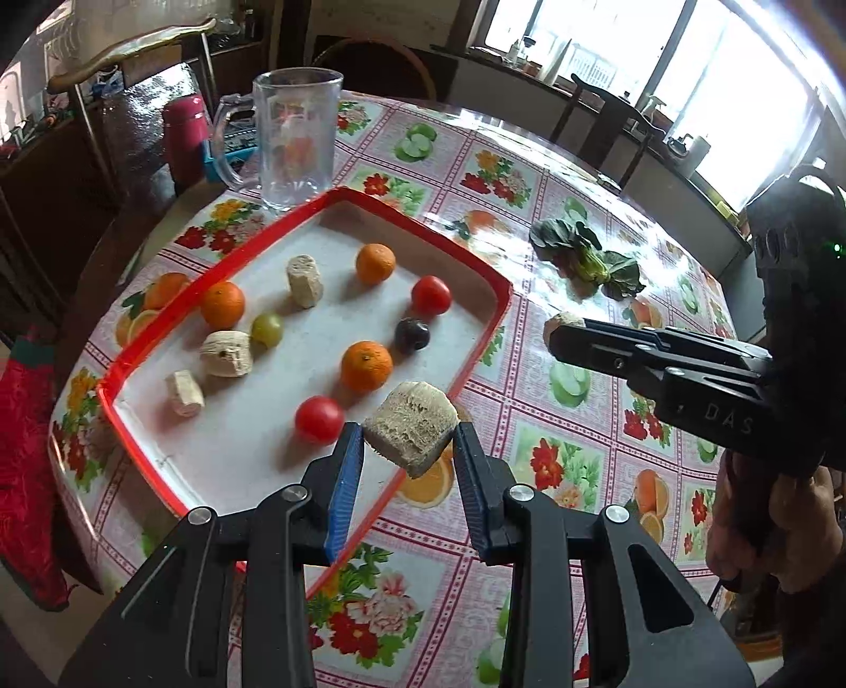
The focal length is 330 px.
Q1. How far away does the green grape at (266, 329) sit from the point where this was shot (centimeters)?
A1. 21.6 cm.

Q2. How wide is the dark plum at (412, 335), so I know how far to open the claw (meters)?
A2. 0.027 m.

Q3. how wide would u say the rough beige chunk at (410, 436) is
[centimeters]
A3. 3.2 cm.

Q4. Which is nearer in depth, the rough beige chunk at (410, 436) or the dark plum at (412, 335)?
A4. The rough beige chunk.

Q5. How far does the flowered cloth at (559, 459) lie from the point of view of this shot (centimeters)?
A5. 23.8 cm.

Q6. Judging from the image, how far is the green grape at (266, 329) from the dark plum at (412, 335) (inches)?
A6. 4.2 in.

